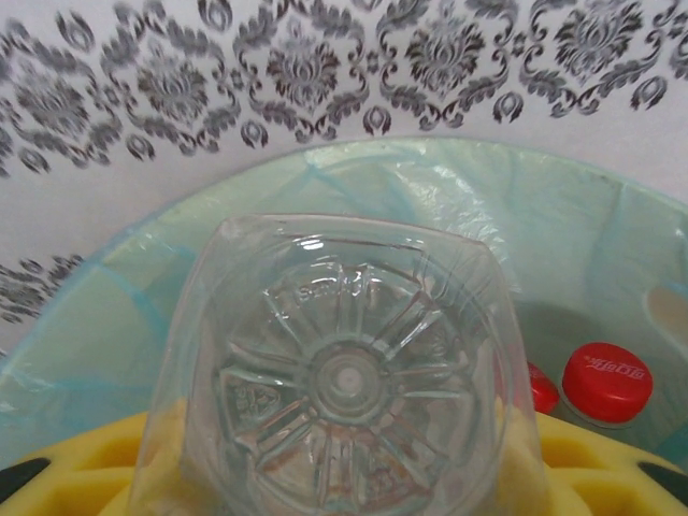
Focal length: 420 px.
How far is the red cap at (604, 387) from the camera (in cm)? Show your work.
Actual span ~ 3.1 cm
Endpoints: (590, 416), (624, 349)
Apparent span = sqrt((624 - 590)**2 + (416 - 349)**2) = 75 px
Distance = focal length * actual span / apparent span = 420 * 3.1 / 75 = 17.4 cm
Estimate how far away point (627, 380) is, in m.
0.17
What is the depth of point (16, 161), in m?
0.22
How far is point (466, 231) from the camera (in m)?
0.21
